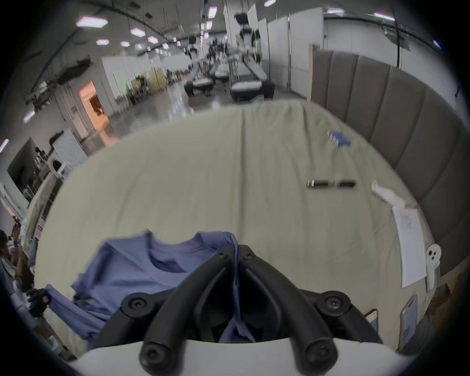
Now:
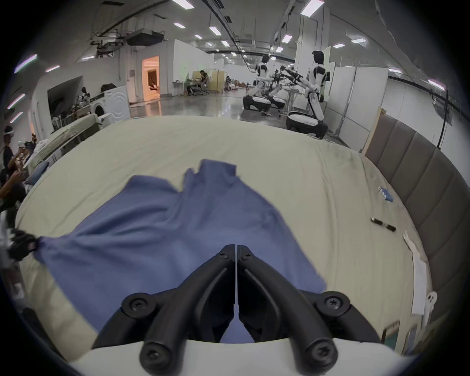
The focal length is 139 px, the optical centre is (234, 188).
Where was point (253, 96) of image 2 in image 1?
[193, 81]
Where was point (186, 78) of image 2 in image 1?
[126, 90]
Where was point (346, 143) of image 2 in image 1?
[299, 93]
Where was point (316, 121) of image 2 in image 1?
[260, 82]
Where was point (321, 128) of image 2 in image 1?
[267, 88]
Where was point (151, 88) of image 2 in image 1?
[98, 113]
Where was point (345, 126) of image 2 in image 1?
[294, 77]
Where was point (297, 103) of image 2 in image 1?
[241, 70]
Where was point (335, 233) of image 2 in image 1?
[239, 225]
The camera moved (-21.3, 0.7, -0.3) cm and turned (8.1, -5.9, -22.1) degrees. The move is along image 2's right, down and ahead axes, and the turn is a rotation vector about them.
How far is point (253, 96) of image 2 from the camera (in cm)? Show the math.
Same point in image 1: (193, 81)
Lens distortion: too large to triangulate
Depth ≈ 303.2 cm
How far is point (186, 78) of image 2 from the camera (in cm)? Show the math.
Same point in image 1: (126, 90)
Lens distortion: too large to triangulate
Depth ≈ 550.8 cm
